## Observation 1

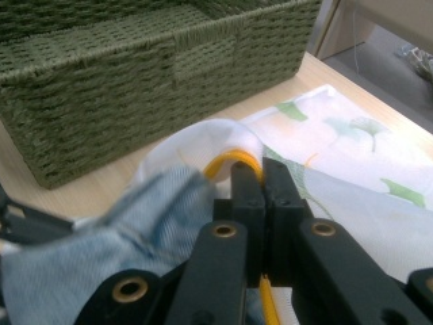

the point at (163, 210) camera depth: 0.12 metres
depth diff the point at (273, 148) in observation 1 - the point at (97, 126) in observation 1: 0.08 metres
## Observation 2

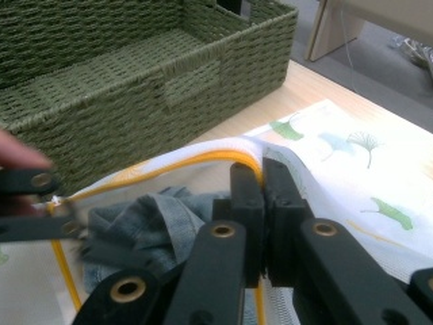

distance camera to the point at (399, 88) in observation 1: 1.70 metres
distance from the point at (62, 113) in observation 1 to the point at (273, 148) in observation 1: 0.22 metres
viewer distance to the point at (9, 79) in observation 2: 0.43 metres
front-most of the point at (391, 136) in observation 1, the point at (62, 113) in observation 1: the point at (62, 113) in observation 1
